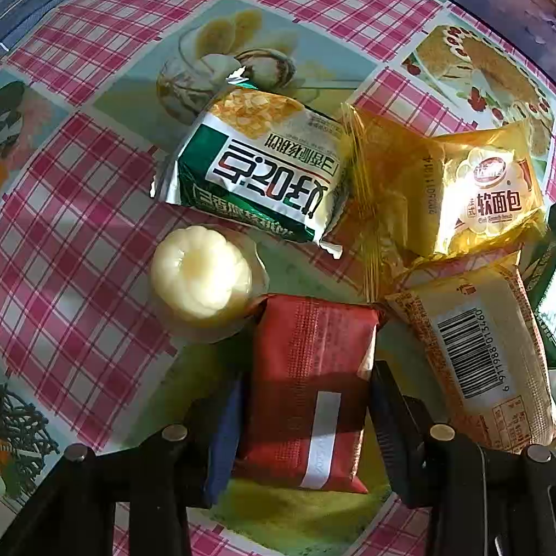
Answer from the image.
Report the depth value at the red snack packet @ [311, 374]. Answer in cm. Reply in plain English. Measured from the camera, the red snack packet @ [311, 374] is 10.7 cm away.
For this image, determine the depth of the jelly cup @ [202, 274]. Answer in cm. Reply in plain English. The camera is separated from the jelly cup @ [202, 274] by 9.8 cm.
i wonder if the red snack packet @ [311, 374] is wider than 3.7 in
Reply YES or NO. NO
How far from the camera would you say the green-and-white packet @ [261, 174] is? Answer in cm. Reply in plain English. From the viewpoint of this photo, the green-and-white packet @ [261, 174] is 11.4 cm away.
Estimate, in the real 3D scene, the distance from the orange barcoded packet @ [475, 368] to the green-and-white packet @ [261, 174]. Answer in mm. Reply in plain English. A string stretched from the orange barcoded packet @ [475, 368] to the green-and-white packet @ [261, 174] would measure 106 mm.
